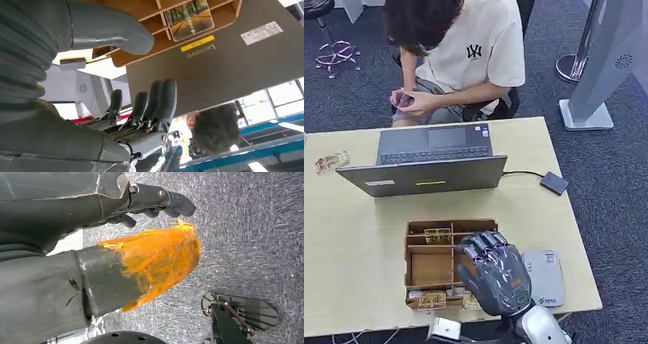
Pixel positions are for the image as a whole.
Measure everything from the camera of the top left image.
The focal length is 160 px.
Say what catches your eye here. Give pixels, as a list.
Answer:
- tray (161, 44)
- card (189, 14)

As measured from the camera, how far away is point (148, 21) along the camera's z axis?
18.5 centimetres

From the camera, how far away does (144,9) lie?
161mm

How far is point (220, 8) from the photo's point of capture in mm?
198
